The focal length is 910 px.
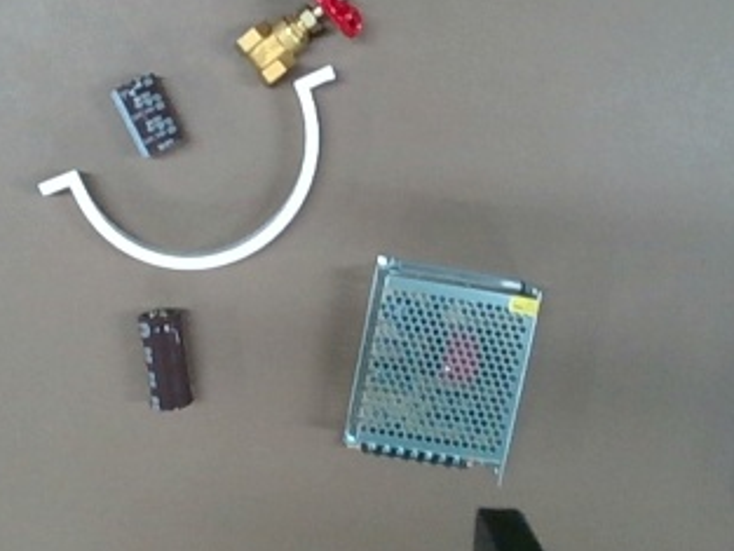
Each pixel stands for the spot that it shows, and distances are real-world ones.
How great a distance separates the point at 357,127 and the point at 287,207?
0.072m

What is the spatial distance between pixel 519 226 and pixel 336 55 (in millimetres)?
165

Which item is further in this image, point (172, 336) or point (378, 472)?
point (378, 472)

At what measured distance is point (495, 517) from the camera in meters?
0.152

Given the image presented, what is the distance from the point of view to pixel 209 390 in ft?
1.994

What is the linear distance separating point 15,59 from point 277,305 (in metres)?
0.233

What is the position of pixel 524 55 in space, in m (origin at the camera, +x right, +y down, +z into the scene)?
(0.101, -0.144, 0.595)

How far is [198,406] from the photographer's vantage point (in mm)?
609

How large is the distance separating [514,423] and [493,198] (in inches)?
6.10

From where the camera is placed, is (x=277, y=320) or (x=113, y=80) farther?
(x=277, y=320)

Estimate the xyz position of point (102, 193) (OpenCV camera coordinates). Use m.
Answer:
(-0.172, -0.053, 0.575)

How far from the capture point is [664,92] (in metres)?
0.613

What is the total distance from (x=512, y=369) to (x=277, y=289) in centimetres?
15.8

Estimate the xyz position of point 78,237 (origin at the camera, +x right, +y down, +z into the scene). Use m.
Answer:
(-0.189, -0.024, 0.578)

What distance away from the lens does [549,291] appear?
626 millimetres

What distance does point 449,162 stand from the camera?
602mm

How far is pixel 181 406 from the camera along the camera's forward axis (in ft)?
1.936

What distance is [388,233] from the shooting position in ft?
1.984

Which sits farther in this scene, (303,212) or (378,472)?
(378,472)

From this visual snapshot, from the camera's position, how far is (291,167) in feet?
1.930

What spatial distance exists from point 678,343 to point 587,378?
0.217 ft
